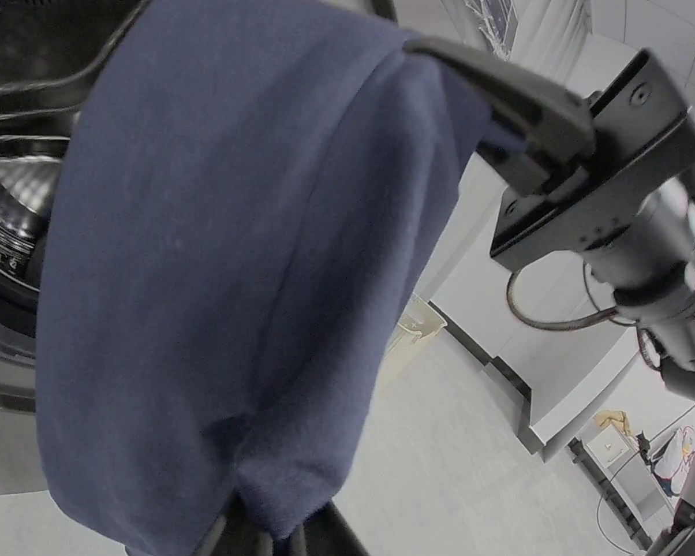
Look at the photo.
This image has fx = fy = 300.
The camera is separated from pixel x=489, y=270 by 232 centimeters.
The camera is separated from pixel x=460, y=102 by 10 centimeters.
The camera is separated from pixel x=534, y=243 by 12 centimeters.
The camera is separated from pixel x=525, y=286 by 221 centimeters.
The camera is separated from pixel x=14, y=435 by 15 centimeters.
